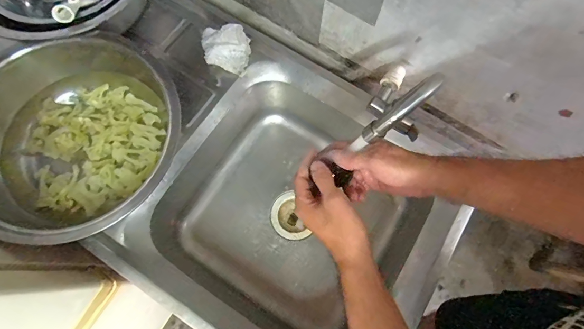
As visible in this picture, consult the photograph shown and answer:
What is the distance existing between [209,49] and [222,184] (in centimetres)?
29.2

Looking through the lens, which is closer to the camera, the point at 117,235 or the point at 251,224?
the point at 117,235

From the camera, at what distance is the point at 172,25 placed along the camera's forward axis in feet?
2.222

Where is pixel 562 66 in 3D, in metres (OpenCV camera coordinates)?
(0.333, -0.120, 0.401)

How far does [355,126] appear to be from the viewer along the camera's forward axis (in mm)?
655

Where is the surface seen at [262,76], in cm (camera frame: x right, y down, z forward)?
(-6.0, -17.6, 65.3)

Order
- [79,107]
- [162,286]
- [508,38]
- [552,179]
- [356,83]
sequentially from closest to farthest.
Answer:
[552,179] < [508,38] < [162,286] < [79,107] < [356,83]

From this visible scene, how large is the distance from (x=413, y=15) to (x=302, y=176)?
280mm

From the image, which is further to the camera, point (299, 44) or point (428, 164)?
point (299, 44)

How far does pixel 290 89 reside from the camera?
0.679 meters

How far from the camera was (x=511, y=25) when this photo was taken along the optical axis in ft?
1.294

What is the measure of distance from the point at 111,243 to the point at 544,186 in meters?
0.600

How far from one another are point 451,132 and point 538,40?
0.816 feet

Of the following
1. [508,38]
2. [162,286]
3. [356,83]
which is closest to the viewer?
[508,38]

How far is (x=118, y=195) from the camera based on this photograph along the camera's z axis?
53.9 cm

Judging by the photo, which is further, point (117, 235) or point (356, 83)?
point (356, 83)

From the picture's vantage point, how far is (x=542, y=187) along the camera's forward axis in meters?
0.325

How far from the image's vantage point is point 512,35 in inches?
15.94

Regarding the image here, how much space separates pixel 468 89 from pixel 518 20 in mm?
145

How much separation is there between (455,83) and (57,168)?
26.57 inches

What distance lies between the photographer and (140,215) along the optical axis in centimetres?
56.3

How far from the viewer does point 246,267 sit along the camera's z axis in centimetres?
69.4

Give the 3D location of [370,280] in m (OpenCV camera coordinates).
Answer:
(0.086, 0.126, 0.355)
